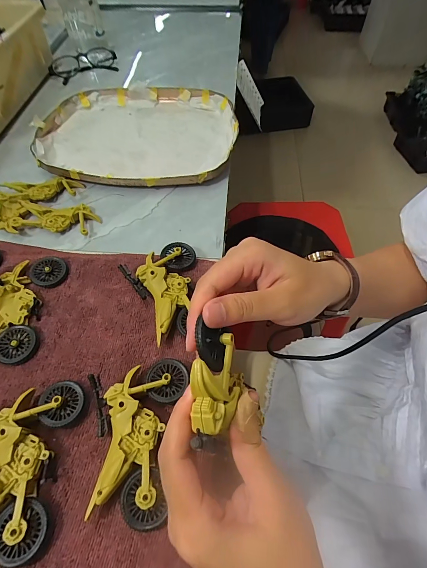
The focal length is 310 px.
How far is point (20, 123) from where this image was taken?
1.660ft

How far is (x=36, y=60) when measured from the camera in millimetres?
537

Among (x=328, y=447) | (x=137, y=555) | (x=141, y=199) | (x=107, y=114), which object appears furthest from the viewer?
(x=107, y=114)

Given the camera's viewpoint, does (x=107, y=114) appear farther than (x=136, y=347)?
Yes

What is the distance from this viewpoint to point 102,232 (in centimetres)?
37.9

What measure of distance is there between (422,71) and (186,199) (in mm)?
2228

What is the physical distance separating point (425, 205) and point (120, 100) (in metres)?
0.492

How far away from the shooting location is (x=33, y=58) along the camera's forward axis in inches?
20.90

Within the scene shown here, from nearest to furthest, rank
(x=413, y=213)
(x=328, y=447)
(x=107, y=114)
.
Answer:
(x=413, y=213) < (x=328, y=447) < (x=107, y=114)

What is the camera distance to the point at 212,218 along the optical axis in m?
0.393

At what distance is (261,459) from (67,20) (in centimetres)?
73.9

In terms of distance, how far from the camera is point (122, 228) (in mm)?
384

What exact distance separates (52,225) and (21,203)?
0.193ft

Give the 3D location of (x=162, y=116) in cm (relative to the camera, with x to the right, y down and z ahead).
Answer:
(-8.5, -28.0, 51.0)

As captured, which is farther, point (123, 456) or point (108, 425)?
point (108, 425)

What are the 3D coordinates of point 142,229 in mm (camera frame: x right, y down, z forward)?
(-88, -68, 382)

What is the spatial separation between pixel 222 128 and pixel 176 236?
231mm

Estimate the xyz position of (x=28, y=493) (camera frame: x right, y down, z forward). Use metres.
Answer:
(-0.135, 0.153, 0.223)

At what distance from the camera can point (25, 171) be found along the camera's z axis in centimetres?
45.2

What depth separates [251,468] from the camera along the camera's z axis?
6.57 inches

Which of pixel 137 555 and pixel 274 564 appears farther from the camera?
pixel 137 555

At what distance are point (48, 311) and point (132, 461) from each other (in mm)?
172

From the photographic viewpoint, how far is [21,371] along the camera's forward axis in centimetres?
27.7
